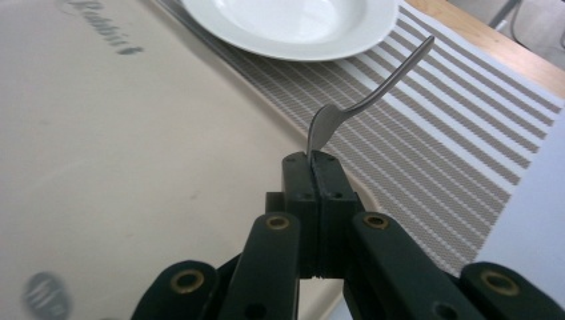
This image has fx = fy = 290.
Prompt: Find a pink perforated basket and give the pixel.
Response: not in frame

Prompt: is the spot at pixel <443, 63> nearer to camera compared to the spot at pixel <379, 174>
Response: nope

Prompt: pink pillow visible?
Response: nope

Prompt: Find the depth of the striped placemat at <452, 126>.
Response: 0.256 metres

